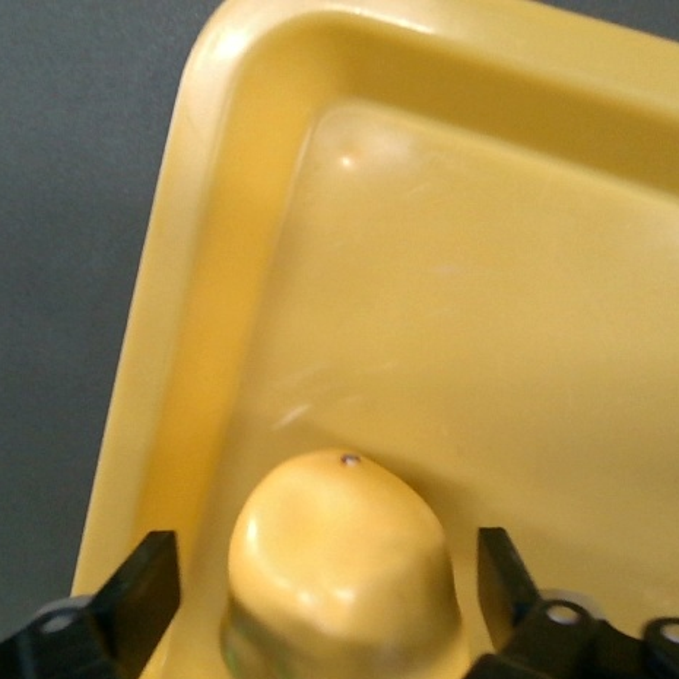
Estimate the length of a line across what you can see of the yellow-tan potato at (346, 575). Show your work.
Actual size ≈ 5.7 cm
Edges: (228, 575), (453, 575)
Apparent size = 453 − 228 = 225 px
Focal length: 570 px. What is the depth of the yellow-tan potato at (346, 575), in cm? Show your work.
Depth = focal length × actual size ÷ apparent size = 570 × 5.7 ÷ 225 = 14.4 cm
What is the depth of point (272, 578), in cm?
13.6
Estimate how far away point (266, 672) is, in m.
0.14
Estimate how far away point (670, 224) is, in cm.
14.9
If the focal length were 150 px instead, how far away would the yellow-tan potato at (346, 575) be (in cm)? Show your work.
Depth = focal length × actual size ÷ apparent size = 150 × 5.7 ÷ 225 = 3.8 cm
